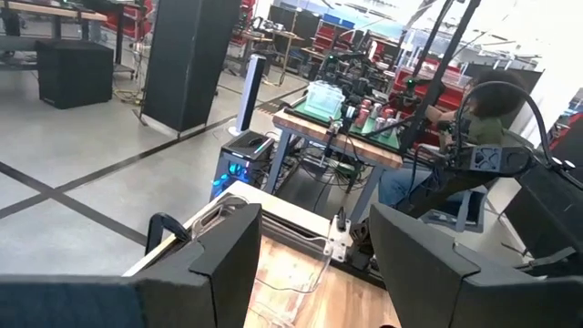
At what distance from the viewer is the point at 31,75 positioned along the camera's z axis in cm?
327.9

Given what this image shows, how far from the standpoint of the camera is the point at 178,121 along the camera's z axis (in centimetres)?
298.6

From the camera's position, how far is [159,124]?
121.33 inches

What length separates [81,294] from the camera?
3.4cm

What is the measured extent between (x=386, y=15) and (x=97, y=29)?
3.84 meters

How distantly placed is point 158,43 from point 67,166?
1369 mm

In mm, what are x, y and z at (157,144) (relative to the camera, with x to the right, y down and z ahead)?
(-1281, -207, 2766)

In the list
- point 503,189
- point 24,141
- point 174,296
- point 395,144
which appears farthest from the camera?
point 503,189

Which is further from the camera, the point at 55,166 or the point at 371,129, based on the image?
the point at 55,166

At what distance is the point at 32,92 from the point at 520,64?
5.77m

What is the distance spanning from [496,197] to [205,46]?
3781mm

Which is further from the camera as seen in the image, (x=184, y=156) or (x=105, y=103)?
(x=105, y=103)

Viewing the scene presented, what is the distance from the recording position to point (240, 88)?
5.07 m

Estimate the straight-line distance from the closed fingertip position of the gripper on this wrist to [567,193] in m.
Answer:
0.39

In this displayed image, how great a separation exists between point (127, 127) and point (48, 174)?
1.03 meters

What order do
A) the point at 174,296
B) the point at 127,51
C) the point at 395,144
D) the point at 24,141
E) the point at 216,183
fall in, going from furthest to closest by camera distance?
1. the point at 127,51
2. the point at 24,141
3. the point at 216,183
4. the point at 395,144
5. the point at 174,296

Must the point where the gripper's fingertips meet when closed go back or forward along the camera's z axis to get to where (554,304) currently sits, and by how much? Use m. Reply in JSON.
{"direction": "back", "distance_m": 0.069}

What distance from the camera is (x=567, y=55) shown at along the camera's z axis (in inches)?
143.41

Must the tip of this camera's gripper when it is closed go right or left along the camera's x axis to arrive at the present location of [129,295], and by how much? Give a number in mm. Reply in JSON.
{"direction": "left", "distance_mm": 29}

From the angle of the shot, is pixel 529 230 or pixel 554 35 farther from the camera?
pixel 554 35

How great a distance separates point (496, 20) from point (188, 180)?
4.29 meters

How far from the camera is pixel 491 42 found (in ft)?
12.85

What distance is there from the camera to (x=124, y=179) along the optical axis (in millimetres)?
2172

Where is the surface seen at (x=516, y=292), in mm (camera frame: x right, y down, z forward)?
(35, 20, 46)

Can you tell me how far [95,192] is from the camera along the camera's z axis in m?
1.96

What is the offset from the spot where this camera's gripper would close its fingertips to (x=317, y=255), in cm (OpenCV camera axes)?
(4.8, 19.6, 60.4)

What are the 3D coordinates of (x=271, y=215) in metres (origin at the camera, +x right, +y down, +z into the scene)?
(-0.059, 0.130, 0.786)
